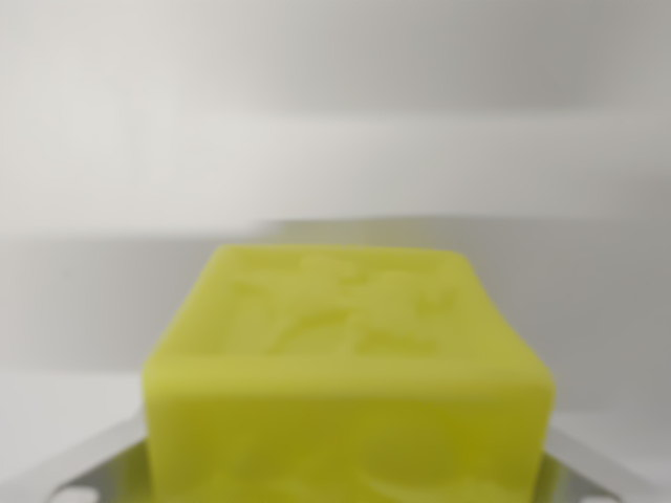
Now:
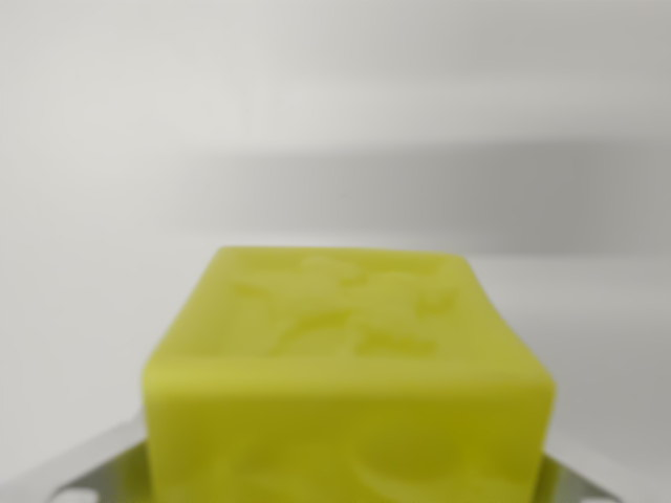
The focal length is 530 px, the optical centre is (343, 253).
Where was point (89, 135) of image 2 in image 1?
out of view
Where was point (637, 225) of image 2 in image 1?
out of view
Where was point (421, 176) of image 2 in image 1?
[497, 257]
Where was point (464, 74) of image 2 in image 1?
[596, 52]
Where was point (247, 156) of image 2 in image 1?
[147, 219]
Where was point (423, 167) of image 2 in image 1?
[500, 239]
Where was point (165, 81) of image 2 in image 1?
out of view
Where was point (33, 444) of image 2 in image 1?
out of view
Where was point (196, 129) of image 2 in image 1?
[39, 165]
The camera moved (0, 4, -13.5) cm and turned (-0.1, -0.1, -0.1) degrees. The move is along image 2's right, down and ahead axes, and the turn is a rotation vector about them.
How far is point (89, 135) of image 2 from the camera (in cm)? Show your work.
Same point in image 1: out of view, so can't triangulate
Estimated depth ≈ 26.6 cm
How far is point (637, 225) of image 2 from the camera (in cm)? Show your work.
Same point in image 1: out of view, so can't triangulate
Estimated depth ≈ 27.7 cm
